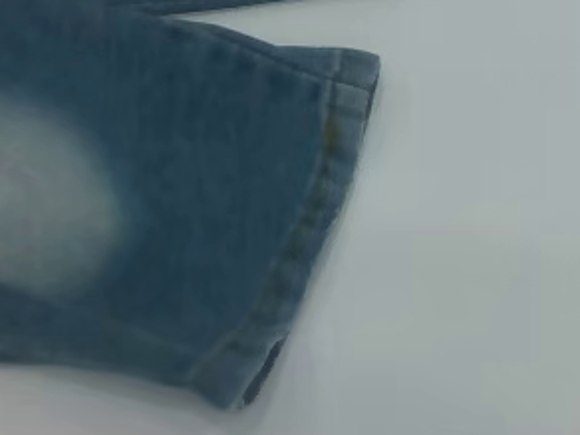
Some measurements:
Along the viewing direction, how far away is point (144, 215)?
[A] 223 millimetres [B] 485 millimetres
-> B
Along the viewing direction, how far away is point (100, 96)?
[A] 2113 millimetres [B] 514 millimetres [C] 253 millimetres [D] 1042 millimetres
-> B
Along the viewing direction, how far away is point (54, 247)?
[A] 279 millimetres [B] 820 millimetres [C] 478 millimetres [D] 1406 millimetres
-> C
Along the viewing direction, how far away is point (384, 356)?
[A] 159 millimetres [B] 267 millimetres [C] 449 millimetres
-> C
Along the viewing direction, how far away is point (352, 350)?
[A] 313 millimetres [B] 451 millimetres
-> B
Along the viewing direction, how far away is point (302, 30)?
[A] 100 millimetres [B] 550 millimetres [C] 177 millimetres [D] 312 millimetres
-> B
